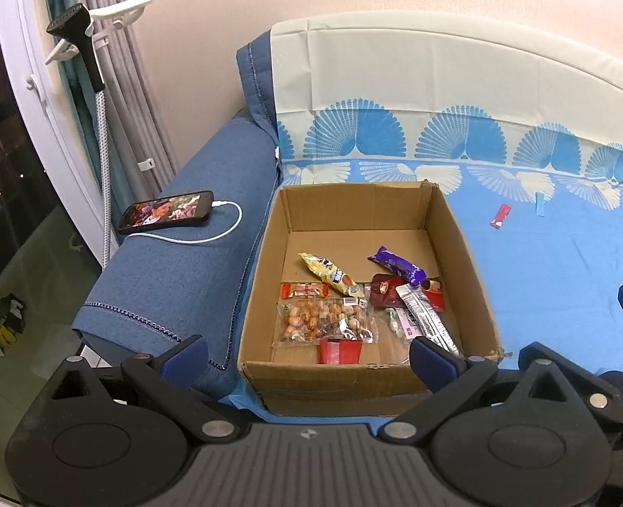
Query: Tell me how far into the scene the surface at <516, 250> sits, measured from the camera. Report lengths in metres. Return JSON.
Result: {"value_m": 0.523}
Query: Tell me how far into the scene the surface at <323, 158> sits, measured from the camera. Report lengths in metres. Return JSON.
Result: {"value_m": 0.798}
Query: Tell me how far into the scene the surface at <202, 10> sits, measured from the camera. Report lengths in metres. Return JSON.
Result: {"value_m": 0.703}
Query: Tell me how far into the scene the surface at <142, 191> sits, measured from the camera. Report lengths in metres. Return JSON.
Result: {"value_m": 0.860}
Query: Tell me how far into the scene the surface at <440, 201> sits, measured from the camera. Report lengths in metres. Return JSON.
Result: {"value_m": 0.485}
